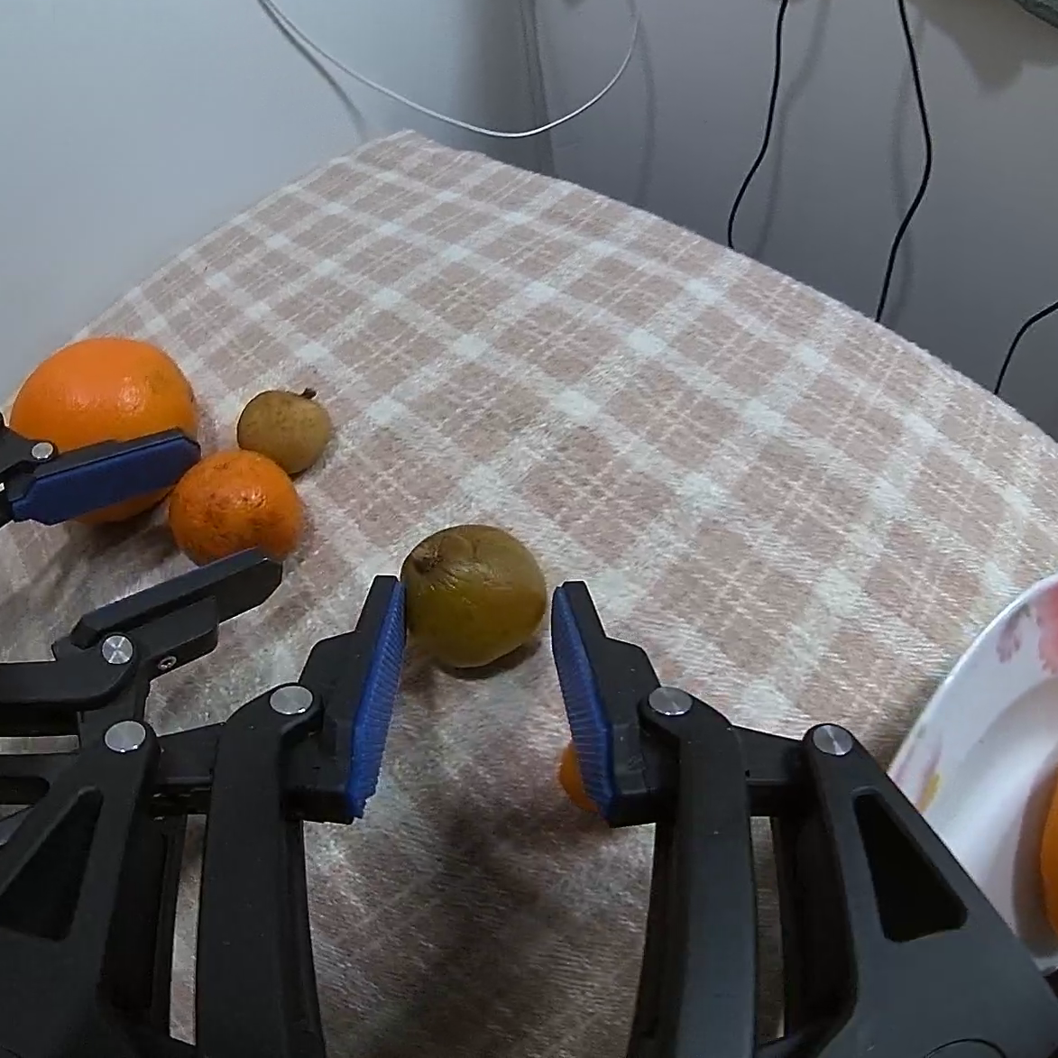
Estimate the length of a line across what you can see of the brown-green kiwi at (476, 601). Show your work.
Actual span: about 3.3 cm
Edges: (467, 524), (484, 667)
Span in the image = sqrt((484 - 467)^2 + (667 - 524)^2) = 144 px
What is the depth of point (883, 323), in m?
0.328
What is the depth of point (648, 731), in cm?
7.4
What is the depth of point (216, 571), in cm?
11.8
